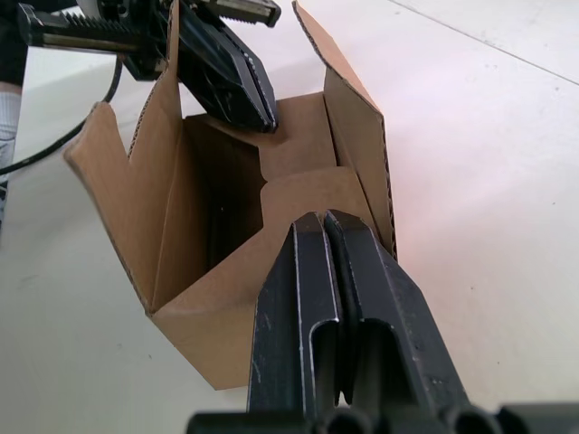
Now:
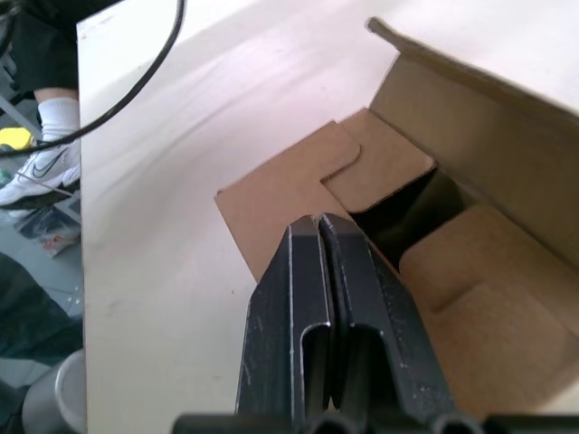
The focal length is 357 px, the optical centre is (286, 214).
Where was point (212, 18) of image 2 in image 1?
hidden
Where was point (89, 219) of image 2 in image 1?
[14, 200]
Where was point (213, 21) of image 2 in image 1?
hidden
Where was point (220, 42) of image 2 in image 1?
hidden
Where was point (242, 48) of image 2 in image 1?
hidden
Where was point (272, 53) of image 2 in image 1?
hidden
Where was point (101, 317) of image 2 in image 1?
[11, 292]
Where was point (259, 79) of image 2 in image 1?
hidden
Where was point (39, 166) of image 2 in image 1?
out of view
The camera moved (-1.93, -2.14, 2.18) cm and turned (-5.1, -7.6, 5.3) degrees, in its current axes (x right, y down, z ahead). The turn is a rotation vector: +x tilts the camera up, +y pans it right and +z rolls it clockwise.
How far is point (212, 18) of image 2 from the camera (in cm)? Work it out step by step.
Match in image 1: hidden, so can't triangulate
Depth ≈ 36.9 cm
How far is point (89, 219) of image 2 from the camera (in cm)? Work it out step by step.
Match in image 1: (14, 200)
Lens distortion: small
Without the rotation = (14, 200) rotated by (5.1, 7.6, -5.3) degrees = (80, 192)
Shift in y = 192 - 219 = -27 px
Pixels from centre = 192 - 214 = -22 px
Depth = (focal length * move down - pixels from centre * move ahead) / shift = (357 * (-2.14) - (-22) * 2.18) / (-27) = (-763.98 - (-47.96)) / (-27) = -716.02 / (-27) = 26.5 cm
